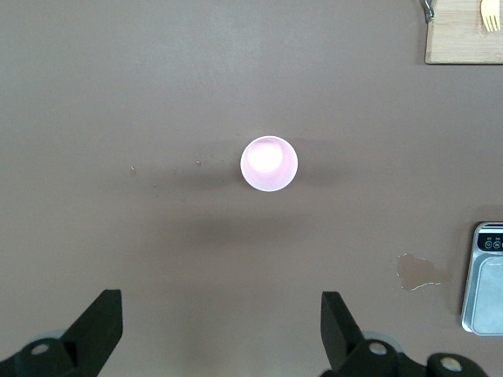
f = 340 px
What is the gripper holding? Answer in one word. Nothing
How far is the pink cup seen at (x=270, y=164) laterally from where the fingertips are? right: 0.049 metres
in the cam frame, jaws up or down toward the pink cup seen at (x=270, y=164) up
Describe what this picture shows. Seen from above, a round pale pink cup-like object sits on a plain grayish-brown surface with a small puddle, a silver device and part of a wooden board with a fork at the right, and two black gripper fingers at the bottom.
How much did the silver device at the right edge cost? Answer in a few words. Can't tell from the photo.
